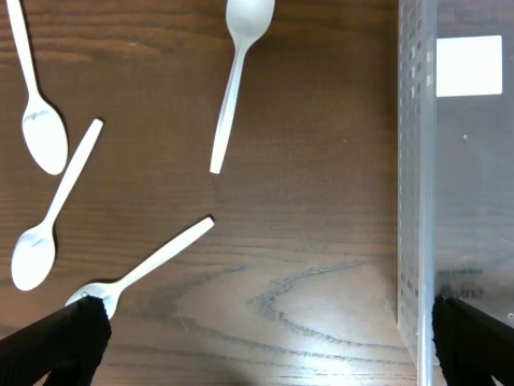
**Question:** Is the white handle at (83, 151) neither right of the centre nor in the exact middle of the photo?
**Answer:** Yes.

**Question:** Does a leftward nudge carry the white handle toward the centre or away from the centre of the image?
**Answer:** Away from the centre.

